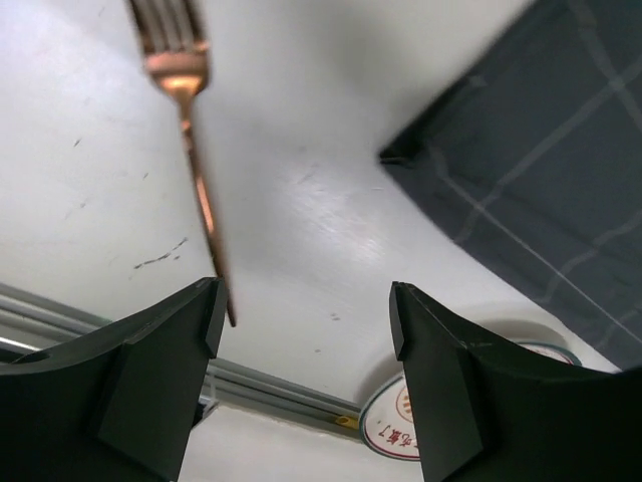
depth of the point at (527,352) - 0.081m
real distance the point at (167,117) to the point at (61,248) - 0.103m
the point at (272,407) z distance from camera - 0.348m
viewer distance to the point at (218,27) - 0.159m
